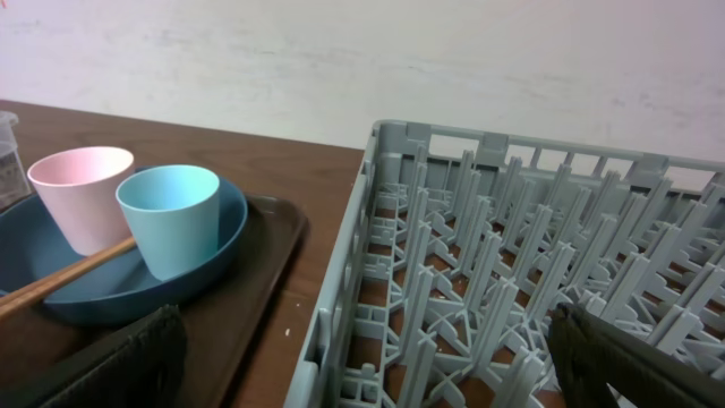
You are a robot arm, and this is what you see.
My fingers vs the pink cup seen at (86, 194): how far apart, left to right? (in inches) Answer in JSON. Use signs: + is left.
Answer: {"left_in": 8.6}
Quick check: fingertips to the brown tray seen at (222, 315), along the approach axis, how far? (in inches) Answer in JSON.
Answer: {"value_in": 6.4}
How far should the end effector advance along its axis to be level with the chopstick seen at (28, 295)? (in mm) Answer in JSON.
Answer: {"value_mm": 109}
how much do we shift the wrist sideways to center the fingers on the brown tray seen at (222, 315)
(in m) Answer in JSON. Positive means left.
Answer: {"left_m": 0.113}
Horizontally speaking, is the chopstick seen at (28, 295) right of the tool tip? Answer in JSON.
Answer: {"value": false}
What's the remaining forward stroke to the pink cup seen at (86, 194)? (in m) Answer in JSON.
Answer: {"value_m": 0.194}
